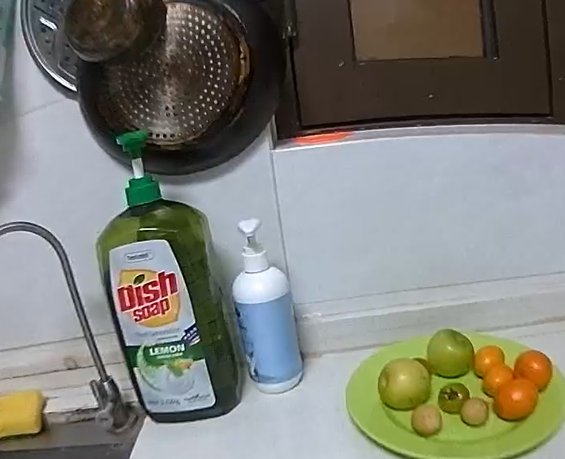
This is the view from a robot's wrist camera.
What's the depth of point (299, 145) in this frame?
552 mm
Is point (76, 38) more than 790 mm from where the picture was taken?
no
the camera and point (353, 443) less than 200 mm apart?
no
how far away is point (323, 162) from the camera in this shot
547 mm
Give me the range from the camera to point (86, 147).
542 mm
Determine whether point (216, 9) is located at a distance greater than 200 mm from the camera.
yes
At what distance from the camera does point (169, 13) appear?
462 mm
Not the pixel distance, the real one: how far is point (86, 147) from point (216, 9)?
216 mm
